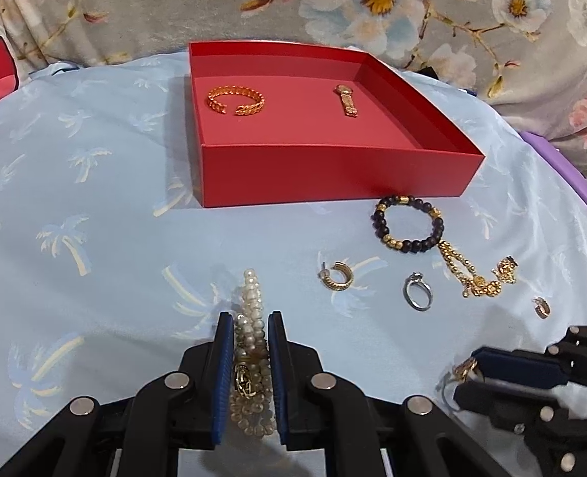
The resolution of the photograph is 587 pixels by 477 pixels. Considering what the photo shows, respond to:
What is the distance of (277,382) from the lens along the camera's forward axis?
0.08m

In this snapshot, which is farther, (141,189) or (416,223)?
(416,223)

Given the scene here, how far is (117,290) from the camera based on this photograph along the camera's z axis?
14.2cm

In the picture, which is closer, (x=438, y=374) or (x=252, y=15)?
(x=438, y=374)

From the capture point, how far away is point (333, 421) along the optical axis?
6.5 centimetres

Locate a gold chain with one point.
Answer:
(474, 276)

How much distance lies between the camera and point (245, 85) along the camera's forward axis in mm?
334

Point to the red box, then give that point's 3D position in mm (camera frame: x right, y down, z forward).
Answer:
(331, 171), at (26, -44, 204)

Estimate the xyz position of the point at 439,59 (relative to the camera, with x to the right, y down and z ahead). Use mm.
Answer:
(301, -346, 498)

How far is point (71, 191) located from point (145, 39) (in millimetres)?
354

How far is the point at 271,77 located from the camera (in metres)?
0.36

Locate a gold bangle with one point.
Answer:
[235, 100]

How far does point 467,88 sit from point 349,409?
69.7 centimetres

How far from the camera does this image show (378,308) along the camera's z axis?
168 millimetres

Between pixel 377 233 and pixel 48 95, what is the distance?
39.4 cm

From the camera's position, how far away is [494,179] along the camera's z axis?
33.2 cm

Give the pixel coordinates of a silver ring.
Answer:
(416, 292)

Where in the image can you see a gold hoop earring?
(337, 276)

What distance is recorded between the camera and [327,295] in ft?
0.55

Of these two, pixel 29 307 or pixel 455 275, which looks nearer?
pixel 29 307

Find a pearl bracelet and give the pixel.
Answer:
(252, 311)

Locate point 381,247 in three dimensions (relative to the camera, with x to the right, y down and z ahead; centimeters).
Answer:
(5.9, 0.6, 20.4)

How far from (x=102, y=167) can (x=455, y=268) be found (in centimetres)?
27.6
